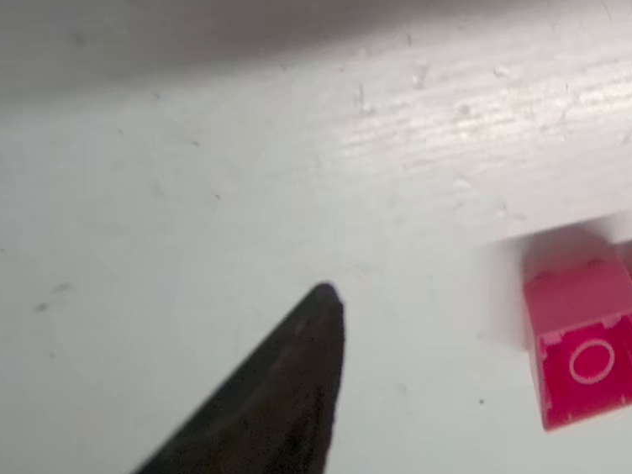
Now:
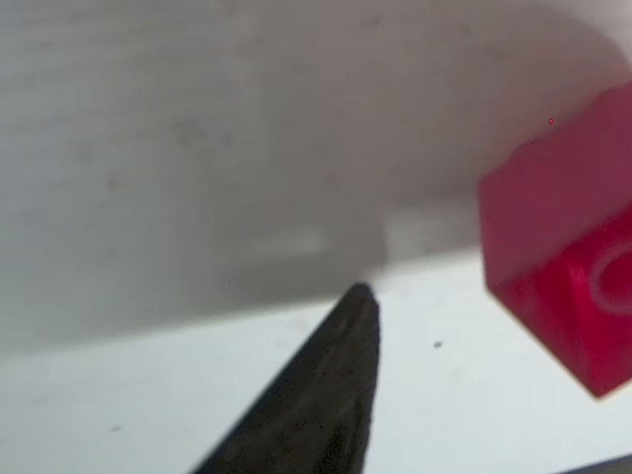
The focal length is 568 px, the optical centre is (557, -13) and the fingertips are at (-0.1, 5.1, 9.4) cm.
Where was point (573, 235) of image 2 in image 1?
[563, 332]
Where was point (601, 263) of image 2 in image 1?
[576, 352]
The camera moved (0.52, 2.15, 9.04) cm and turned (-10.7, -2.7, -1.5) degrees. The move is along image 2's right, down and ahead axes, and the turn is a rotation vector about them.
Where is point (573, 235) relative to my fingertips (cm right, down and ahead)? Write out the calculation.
Match in image 1: (563, 332)
Lens distortion: small, but non-square pixels can throw off triangulation
Estimated depth ≈ 7.6 cm
Right of the camera ≈ 0.2 cm
Down from the camera ≈ 3.1 cm
Offset = (right, down, depth) − fingertips = (0.2, 3.1, 7.6) − (-0.1, 5.1, 9.4) = (0.3, -2.0, -1.8) cm
Between the fingers? no
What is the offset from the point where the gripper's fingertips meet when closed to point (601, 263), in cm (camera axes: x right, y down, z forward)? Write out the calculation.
Match in image 1: (576, 352)
Lens distortion: small, but non-square pixels can throw off triangulation
Estimated depth ≈ 8.0 cm
Right of the camera ≈ 0.6 cm
Down from the camera ≈ 3.7 cm
Offset = (right, down, depth) − fingertips = (0.6, 3.7, 8.0) − (-0.1, 5.1, 9.4) = (0.7, -1.4, -1.4) cm
Between the fingers? no
